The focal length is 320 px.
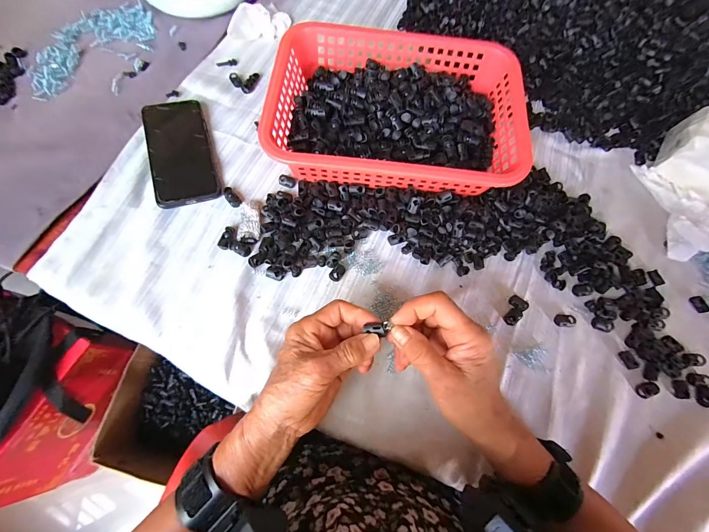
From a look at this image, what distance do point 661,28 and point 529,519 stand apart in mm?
619

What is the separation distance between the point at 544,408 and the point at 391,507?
0.193m

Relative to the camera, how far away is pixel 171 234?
38.8cm

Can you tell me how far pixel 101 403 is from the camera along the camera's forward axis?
0.620 m

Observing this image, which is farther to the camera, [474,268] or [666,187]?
[666,187]

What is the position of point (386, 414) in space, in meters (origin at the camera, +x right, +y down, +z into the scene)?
(0.032, 0.151, 0.331)

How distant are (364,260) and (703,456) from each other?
407 millimetres

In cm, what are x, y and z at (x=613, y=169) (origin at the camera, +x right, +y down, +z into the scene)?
(35.4, -13.1, 44.2)

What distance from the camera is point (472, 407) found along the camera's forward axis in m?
0.236

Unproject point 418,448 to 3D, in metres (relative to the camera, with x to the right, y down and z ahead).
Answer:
(0.064, 0.181, 0.321)

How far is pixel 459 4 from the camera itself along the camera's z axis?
1.625ft

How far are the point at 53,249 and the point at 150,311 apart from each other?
0.465 feet

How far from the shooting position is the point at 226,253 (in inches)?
14.98

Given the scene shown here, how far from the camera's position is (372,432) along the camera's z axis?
326 mm

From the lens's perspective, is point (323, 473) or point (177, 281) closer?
point (323, 473)

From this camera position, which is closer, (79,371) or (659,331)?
(659,331)

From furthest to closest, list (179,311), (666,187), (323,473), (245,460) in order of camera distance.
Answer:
(666,187) → (179,311) → (323,473) → (245,460)

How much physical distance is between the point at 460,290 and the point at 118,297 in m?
0.382

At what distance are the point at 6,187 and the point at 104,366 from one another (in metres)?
0.342

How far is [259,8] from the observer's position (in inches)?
19.29

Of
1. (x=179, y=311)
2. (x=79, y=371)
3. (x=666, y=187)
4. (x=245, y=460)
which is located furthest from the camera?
(x=79, y=371)

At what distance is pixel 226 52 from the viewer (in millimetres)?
489

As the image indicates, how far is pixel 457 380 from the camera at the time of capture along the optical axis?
0.782 ft
